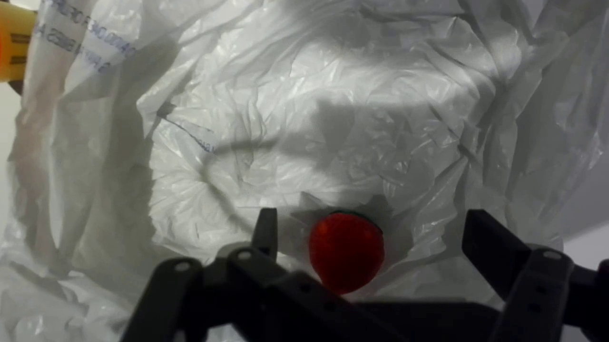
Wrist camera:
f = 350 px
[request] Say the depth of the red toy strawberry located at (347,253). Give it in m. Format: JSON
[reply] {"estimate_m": 0.199}
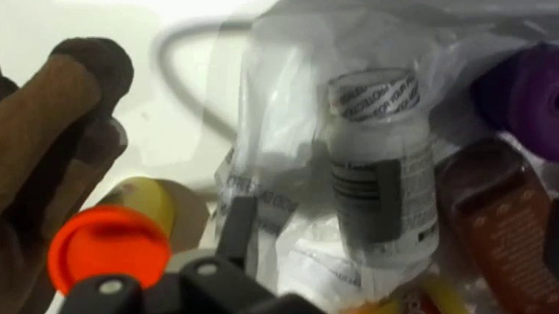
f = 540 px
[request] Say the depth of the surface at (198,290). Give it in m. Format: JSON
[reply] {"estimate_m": 0.110}
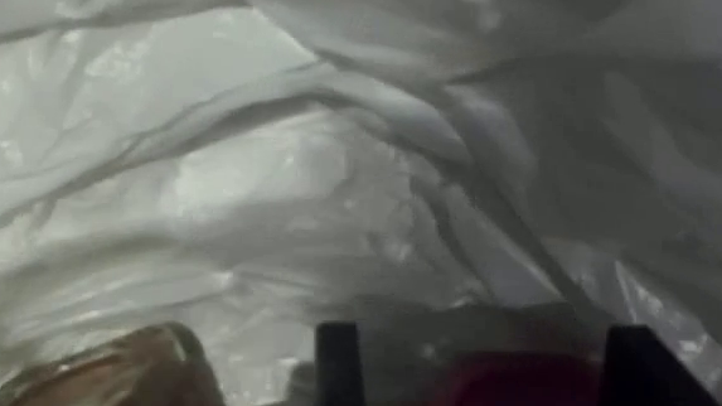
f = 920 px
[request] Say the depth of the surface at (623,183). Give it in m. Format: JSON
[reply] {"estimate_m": 0.173}
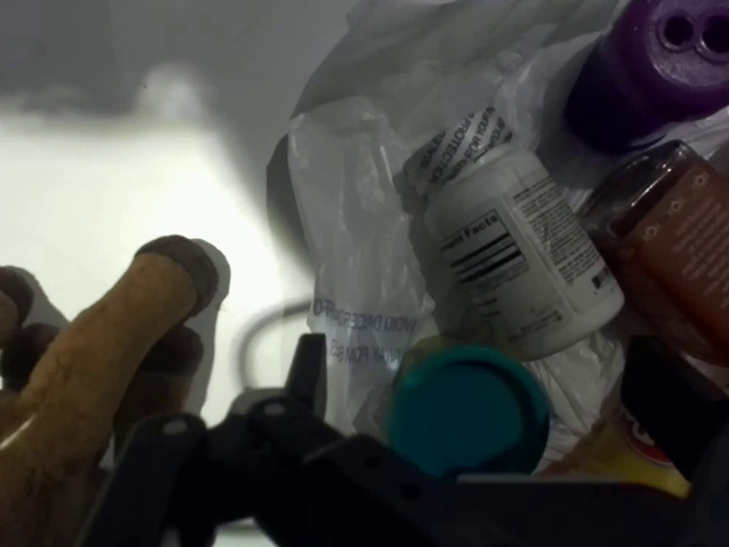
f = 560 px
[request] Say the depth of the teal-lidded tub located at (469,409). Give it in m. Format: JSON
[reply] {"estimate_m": 0.176}
